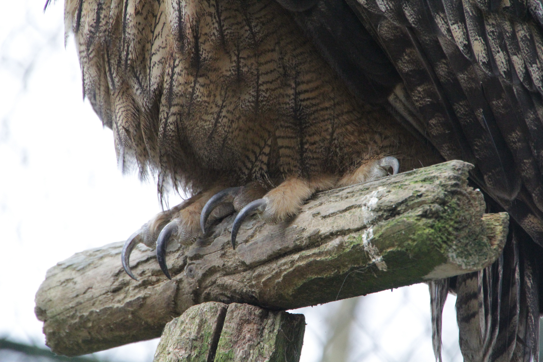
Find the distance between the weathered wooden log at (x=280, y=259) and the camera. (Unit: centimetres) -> 53.3
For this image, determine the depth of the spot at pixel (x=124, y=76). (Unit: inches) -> 25.9
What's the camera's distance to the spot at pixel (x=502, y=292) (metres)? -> 0.657
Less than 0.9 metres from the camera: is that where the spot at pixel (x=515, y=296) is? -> yes
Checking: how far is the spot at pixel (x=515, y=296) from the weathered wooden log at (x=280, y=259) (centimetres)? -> 23.9
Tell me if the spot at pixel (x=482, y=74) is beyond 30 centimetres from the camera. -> yes
